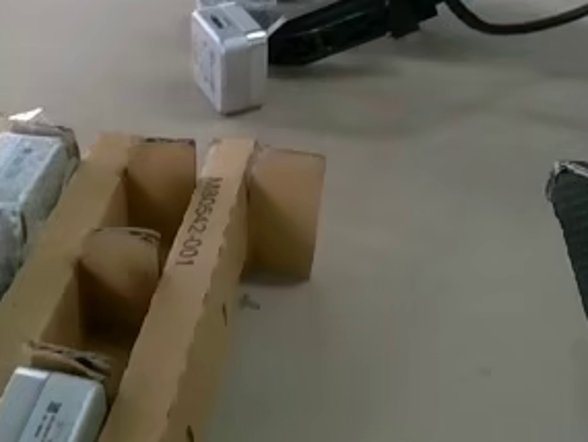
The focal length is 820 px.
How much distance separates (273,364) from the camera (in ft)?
0.88

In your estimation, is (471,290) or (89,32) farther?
(89,32)

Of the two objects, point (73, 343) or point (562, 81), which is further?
point (562, 81)

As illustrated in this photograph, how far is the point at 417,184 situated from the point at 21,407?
0.19 m

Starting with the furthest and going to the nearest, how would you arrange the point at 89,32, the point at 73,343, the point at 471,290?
1. the point at 89,32
2. the point at 471,290
3. the point at 73,343

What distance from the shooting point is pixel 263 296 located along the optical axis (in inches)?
11.43

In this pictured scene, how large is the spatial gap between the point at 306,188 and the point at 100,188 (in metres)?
0.07

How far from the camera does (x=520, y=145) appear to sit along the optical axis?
0.36m

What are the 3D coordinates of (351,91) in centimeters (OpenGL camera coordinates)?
(2.7, 6.2, -38.8)

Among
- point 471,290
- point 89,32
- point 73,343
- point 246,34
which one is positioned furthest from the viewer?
point 89,32

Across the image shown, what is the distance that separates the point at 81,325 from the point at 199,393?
47 mm

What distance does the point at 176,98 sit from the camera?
0.39 metres

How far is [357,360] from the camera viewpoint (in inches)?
10.65

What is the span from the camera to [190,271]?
246 millimetres

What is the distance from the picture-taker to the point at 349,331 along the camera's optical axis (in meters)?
0.28

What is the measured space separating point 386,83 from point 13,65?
193mm

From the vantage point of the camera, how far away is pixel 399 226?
318mm

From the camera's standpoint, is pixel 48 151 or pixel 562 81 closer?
pixel 48 151

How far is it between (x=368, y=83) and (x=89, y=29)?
16.0 centimetres

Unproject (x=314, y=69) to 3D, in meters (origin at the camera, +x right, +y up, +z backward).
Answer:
(0.010, 0.075, -0.402)

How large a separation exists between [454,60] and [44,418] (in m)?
0.28

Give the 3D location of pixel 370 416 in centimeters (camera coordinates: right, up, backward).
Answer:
(2.2, -5.8, -25.5)

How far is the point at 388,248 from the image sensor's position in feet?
1.01
